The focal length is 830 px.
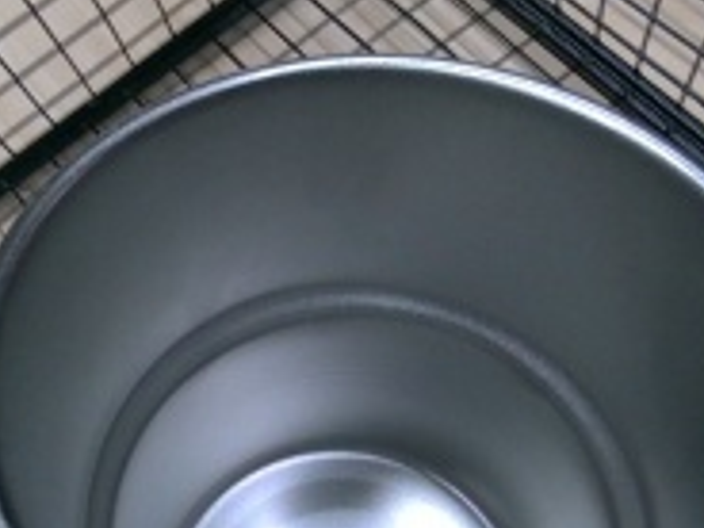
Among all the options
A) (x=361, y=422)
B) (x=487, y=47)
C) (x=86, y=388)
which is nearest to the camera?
(x=86, y=388)

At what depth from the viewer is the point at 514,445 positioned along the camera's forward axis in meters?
0.10

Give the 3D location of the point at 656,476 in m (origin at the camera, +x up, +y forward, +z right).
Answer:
(-0.023, 0.089, 0.032)

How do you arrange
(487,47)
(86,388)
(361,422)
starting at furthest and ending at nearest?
(487,47) → (361,422) → (86,388)

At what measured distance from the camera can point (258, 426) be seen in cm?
10.8

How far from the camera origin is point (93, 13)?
23.3 centimetres

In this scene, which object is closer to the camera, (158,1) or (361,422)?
(361,422)

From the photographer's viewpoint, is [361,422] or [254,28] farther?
[254,28]

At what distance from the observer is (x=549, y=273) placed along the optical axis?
95 mm

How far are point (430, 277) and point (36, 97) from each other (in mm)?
164

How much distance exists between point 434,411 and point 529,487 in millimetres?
15

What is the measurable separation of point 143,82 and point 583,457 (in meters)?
0.16

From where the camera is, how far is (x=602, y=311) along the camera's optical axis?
3.66 inches

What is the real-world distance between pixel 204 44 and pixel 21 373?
0.529 ft

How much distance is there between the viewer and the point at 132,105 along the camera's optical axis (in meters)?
0.22

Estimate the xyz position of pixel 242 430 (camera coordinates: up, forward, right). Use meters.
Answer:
(-0.022, 0.107, -0.014)

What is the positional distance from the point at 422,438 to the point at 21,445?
5.6cm

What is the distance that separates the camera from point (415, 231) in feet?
0.32

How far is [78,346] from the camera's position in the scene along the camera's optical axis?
83mm

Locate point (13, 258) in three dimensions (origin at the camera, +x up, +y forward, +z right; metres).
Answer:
(0.001, 0.074, -0.031)

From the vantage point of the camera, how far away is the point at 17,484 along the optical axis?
0.07 metres

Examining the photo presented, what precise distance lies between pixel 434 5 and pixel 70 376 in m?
0.16

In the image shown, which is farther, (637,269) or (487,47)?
(487,47)
